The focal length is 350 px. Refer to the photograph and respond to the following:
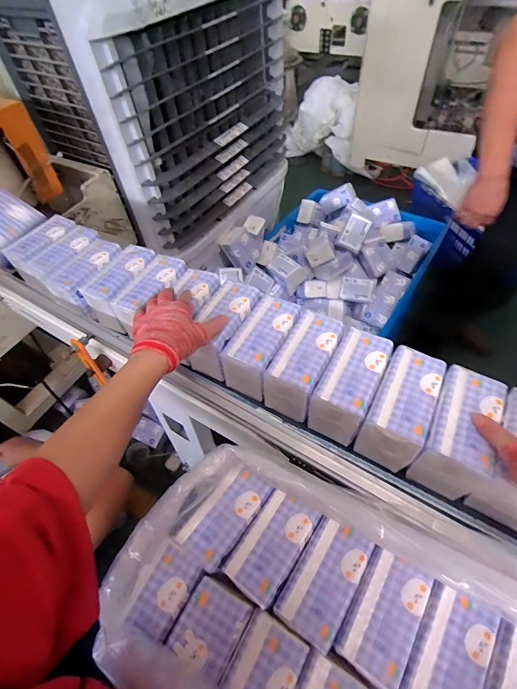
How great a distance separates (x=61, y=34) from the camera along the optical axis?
0.63 metres

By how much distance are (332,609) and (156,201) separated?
892 mm

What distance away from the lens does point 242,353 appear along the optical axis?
1.463ft

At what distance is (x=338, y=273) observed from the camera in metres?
1.29

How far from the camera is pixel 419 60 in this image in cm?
172.4

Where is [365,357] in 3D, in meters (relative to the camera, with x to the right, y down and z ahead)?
(0.131, 0.016, 0.432)

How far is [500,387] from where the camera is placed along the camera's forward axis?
1.308 feet

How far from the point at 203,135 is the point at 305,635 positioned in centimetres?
104.2

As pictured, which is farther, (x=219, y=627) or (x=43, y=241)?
(x=43, y=241)

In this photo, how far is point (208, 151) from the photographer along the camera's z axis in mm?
943

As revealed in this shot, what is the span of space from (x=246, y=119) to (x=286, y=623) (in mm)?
1178

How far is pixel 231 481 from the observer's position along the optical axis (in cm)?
43.6

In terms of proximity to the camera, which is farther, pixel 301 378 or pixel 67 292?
pixel 67 292

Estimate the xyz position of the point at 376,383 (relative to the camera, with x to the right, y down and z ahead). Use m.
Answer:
(0.140, 0.046, 0.418)

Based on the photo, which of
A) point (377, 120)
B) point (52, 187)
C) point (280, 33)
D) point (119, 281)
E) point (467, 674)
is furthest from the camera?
point (377, 120)

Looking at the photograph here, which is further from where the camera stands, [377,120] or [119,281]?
[377,120]

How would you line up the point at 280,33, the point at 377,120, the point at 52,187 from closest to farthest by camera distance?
the point at 52,187, the point at 280,33, the point at 377,120

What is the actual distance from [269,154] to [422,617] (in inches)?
49.47

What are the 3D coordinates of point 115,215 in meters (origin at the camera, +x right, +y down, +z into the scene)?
(-0.385, -0.348, 0.949)

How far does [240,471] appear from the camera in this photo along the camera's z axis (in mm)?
441

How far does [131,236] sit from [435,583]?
0.95 metres

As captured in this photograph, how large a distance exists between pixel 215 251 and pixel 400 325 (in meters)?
0.83

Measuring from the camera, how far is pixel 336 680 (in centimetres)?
32.8
